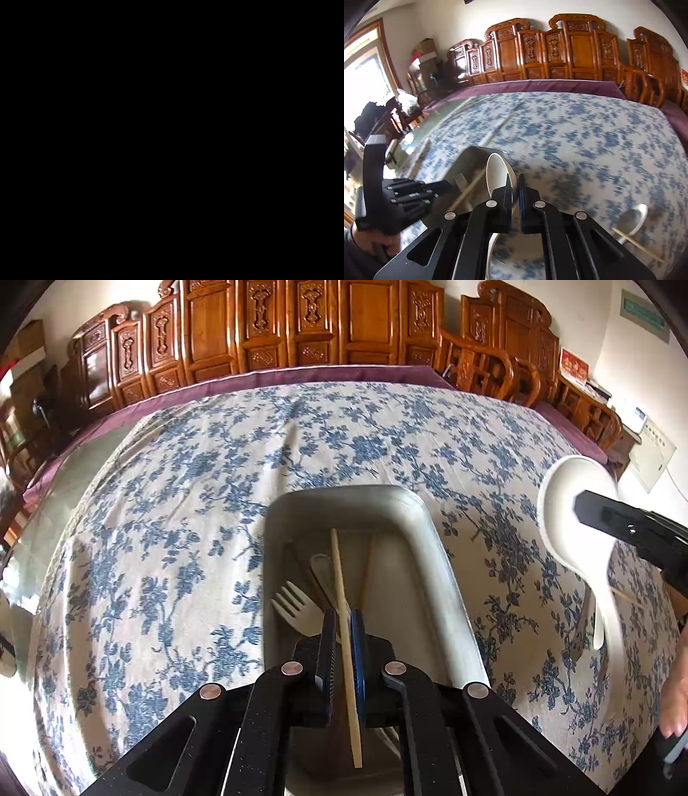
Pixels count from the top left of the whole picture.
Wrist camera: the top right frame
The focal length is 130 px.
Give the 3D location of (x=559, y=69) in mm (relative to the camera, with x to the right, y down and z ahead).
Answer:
(386, -660, 983)

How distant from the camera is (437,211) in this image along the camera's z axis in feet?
0.719

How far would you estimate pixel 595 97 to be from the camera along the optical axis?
1.485 feet

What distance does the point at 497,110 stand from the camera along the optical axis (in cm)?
52.4

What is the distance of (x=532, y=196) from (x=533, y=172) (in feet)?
0.612

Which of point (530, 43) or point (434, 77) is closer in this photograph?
point (530, 43)

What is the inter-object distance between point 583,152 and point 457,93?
1.516 m

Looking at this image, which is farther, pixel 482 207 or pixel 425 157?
pixel 425 157

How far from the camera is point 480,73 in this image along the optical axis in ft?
4.376

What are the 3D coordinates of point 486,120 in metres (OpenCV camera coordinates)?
(-0.107, -0.095, 0.484)

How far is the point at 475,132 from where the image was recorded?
438 mm

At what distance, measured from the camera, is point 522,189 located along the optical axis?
3.85 inches

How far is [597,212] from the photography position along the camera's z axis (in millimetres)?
177

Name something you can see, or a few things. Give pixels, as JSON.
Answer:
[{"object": "white cup", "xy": [498, 172]}]

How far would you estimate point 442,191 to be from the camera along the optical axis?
184 millimetres

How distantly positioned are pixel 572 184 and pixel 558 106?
0.994 feet

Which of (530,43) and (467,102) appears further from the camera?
(530,43)

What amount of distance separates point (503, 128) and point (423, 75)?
1.744 meters
